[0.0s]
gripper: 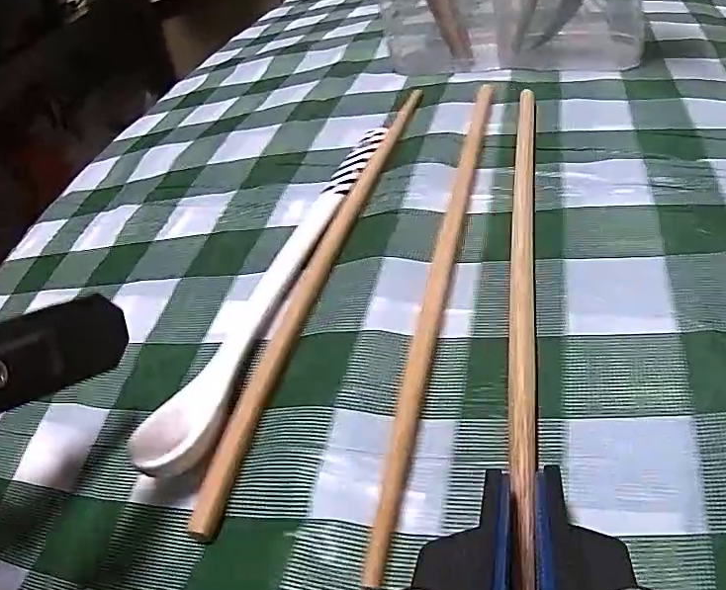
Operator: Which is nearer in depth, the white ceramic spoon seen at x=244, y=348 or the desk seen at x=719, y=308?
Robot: the desk
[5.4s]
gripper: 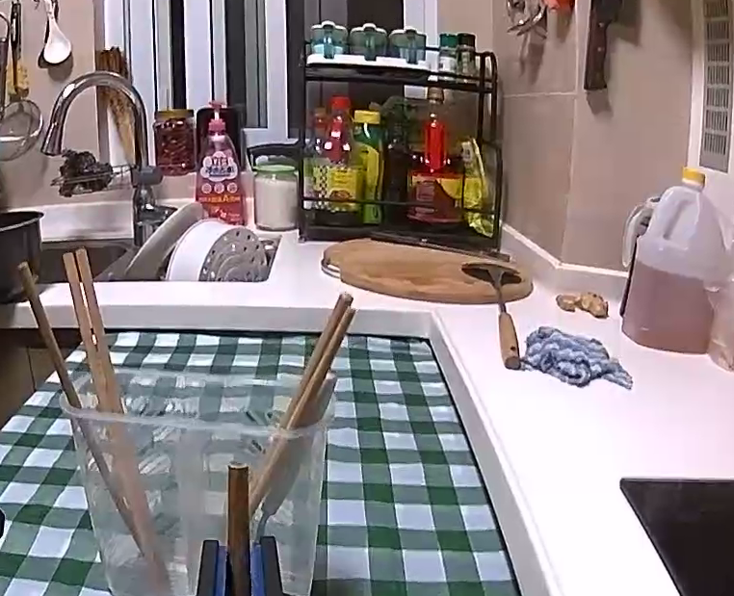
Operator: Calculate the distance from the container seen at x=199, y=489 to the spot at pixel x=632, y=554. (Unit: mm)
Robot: 295 mm
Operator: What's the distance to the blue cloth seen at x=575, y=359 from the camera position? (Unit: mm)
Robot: 626 mm
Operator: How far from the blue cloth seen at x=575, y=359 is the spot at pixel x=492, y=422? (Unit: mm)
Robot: 167 mm
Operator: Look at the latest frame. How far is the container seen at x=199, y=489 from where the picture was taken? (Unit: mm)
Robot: 309 mm
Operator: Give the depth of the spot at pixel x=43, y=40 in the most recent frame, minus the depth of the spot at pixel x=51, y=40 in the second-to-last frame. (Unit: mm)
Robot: 446 mm
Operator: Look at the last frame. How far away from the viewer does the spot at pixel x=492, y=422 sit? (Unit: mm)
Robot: 518 mm
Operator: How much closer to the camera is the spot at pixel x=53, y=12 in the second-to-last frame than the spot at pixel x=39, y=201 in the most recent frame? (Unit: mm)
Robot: 536 mm
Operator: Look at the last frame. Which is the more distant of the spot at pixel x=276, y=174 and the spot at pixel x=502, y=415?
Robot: the spot at pixel x=276, y=174
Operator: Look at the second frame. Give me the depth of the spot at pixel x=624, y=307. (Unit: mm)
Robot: 865 mm
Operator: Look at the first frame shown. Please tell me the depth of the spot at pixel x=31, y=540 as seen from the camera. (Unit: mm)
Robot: 152 mm
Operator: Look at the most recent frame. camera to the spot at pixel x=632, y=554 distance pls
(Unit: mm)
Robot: 355 mm
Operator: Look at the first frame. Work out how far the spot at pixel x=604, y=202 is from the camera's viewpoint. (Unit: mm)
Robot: 196 mm
